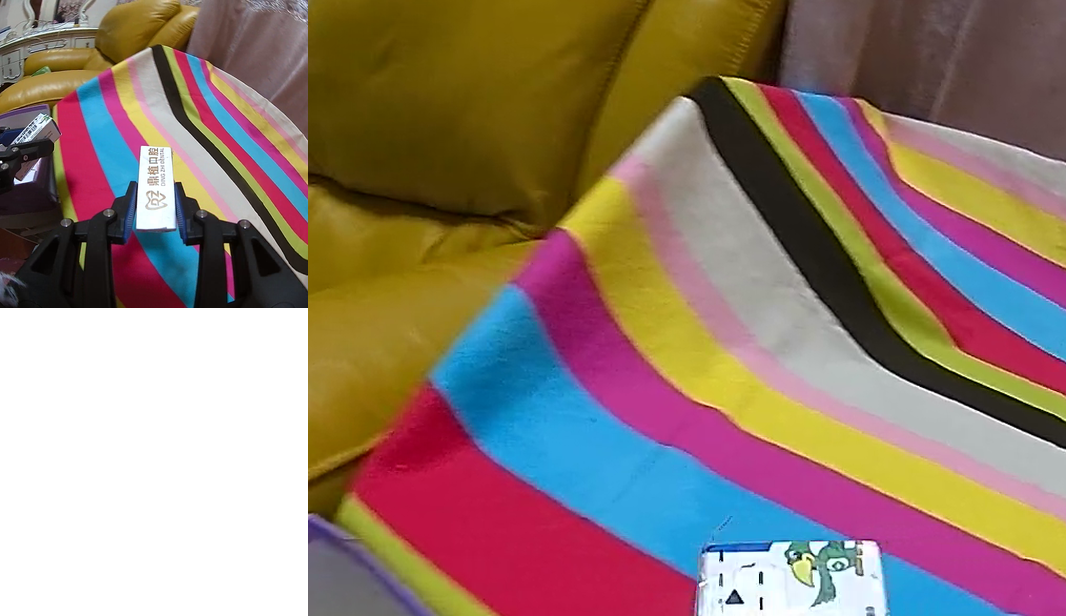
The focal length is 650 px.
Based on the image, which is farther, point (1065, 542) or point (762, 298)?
point (762, 298)

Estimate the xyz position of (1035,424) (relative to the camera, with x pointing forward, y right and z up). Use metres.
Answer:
(0.337, 0.204, -0.061)

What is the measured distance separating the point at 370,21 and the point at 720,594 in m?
0.643

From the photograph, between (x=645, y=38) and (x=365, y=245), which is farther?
(x=365, y=245)

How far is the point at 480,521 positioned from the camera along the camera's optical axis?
23.4cm

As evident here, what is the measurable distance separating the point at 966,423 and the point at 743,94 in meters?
0.247

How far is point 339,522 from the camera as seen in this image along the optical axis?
0.778 feet

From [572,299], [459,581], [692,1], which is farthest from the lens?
[692,1]

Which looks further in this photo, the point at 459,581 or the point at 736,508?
the point at 736,508

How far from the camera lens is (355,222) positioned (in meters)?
0.618

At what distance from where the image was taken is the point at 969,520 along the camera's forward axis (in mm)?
252

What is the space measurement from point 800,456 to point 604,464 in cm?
9.0

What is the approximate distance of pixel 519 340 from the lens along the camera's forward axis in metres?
0.294

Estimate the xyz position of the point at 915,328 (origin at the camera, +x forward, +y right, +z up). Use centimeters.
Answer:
(41.0, 14.9, -1.0)

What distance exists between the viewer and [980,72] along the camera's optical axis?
1.700ft

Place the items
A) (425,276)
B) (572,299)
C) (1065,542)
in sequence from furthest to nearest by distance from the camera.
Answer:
(425,276) > (572,299) > (1065,542)

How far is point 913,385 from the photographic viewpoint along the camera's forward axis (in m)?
0.360

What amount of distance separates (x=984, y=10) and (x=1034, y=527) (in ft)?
1.507

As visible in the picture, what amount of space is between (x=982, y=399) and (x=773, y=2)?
340mm

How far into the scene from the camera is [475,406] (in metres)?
0.277

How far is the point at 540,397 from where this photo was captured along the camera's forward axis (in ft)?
0.966

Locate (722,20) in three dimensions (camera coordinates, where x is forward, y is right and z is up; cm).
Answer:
(46.4, 1.8, 22.3)

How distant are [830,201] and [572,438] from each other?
23.2 centimetres
